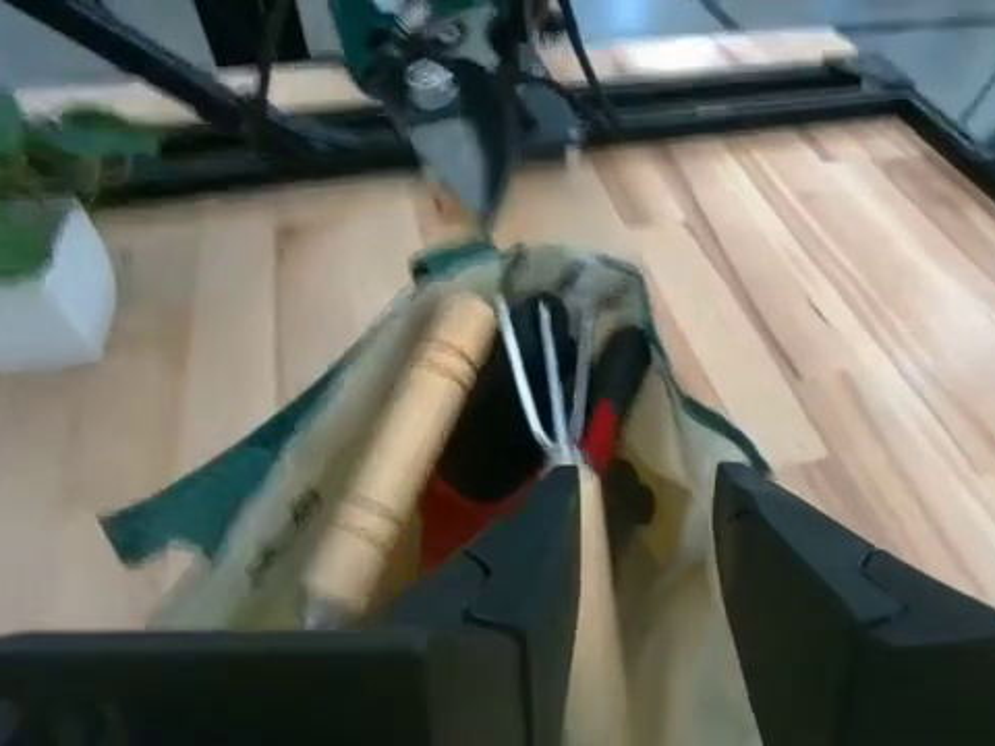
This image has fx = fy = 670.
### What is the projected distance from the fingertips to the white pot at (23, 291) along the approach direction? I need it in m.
Around 0.204 metres to go.

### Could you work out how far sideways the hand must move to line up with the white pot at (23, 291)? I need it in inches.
10.6 inches to the left, approximately.

